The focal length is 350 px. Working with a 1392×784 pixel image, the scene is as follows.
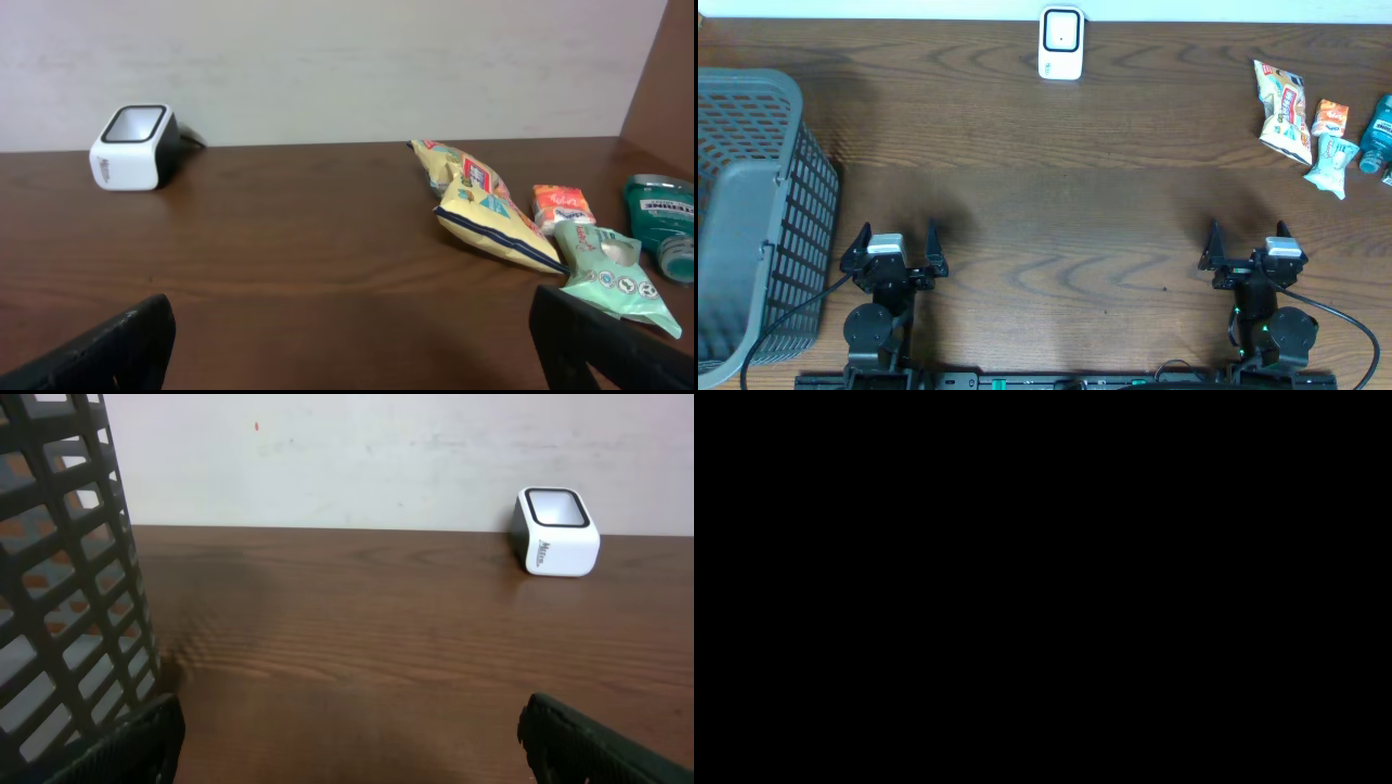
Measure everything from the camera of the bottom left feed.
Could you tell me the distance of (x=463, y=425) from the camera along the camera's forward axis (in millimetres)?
509

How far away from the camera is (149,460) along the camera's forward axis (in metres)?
0.586

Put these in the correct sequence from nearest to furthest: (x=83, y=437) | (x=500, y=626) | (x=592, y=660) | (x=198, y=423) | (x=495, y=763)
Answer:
(x=83, y=437) < (x=495, y=763) < (x=592, y=660) < (x=500, y=626) < (x=198, y=423)

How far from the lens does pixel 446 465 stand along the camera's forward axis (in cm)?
54.3

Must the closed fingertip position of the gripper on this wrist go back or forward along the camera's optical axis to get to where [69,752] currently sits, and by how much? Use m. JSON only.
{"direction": "back", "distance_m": 0.030}

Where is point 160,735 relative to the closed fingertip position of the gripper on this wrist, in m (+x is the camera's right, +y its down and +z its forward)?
(-0.046, 0.003, -0.008)

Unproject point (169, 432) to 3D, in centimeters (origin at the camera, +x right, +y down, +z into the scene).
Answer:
(-28.8, -25.1, 55.8)

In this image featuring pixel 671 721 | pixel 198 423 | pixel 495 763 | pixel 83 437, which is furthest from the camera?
pixel 198 423

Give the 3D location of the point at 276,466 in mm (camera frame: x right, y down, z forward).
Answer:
(-118, -199, 571)

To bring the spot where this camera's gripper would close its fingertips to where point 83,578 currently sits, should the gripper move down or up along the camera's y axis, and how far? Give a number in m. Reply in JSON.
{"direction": "up", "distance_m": 0.039}

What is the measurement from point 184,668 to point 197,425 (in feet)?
1.339

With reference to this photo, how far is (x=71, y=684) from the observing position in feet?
0.594

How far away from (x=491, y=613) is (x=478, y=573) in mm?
91

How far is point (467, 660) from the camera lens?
0.333m

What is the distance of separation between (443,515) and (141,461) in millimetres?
515

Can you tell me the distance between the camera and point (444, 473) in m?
0.549

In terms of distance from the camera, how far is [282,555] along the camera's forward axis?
1.706 ft

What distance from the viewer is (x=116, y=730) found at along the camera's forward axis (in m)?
0.074

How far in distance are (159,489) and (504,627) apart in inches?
23.35

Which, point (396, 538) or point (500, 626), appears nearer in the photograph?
point (500, 626)

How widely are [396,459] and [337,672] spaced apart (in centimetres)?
36.7

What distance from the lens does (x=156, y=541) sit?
0.568m

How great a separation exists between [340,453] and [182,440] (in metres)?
0.255

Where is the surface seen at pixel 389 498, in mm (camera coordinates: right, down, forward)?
(66, -150, 580)

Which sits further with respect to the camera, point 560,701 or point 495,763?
point 560,701

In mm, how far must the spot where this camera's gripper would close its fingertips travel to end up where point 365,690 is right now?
215

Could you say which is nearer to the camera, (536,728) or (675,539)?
(536,728)
